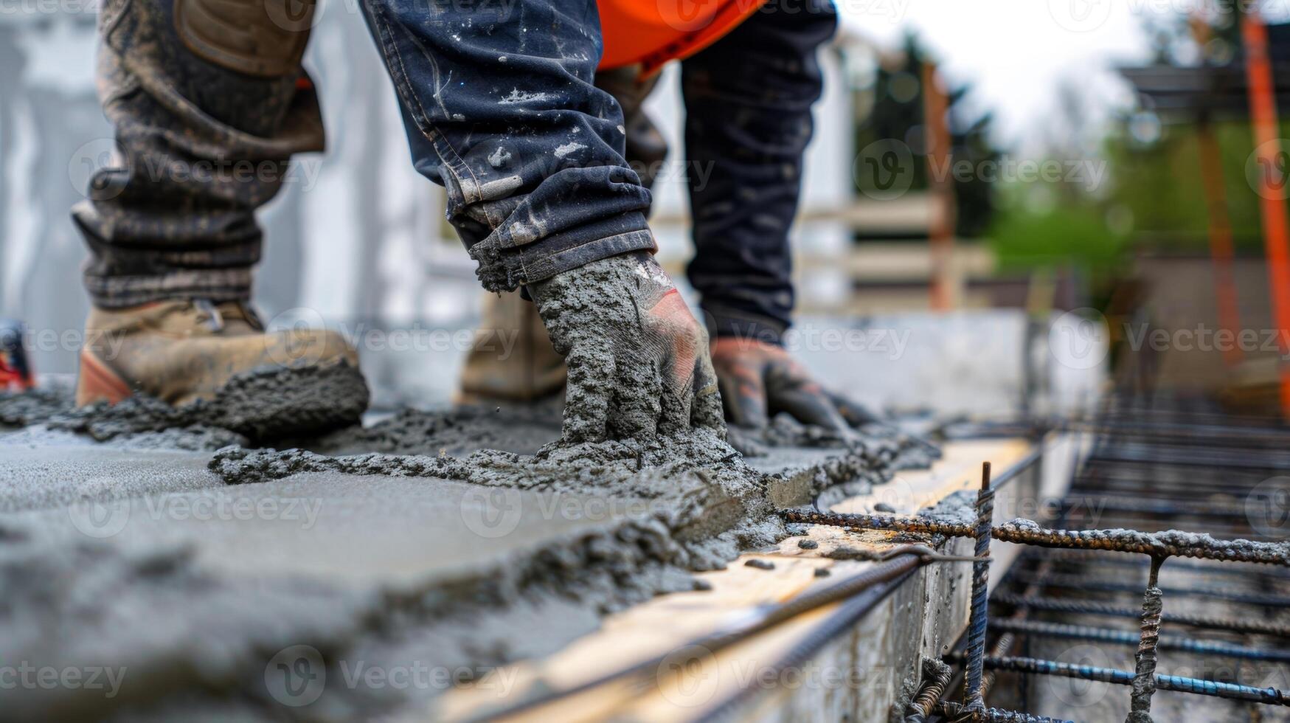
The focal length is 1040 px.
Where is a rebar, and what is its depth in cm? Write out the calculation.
Pixel: (979, 594)
Opposite edges: (971, 710), (987, 462)
Span in pixels = √((987 − 971)² + (710 − 462)²) = 249 px
Actual span ≈ 16.6 cm
Depth = focal length × actual span / span in pixels = 1040 × 16.6 / 249 = 69.3 cm
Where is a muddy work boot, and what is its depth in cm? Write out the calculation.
Pixel: (223, 368)
Opposite edges: (87, 345), (368, 394)
Span in pixels = √((368 − 87)² + (394 − 345)²) = 285 px
Actual span ≈ 28.7 cm
Depth = focal length × actual span / span in pixels = 1040 × 28.7 / 285 = 104.7 cm
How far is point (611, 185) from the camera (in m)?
0.80
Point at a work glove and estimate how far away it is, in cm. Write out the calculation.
Pixel: (628, 353)
Opposite edges: (577, 270), (678, 430)
Span in pixels = √((678 − 577)² + (430 − 270)²) = 189 px
Actual span ≈ 14.4 cm
Depth = focal length × actual span / span in pixels = 1040 × 14.4 / 189 = 79.2 cm
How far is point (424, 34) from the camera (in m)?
0.81
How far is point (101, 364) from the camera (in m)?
1.09
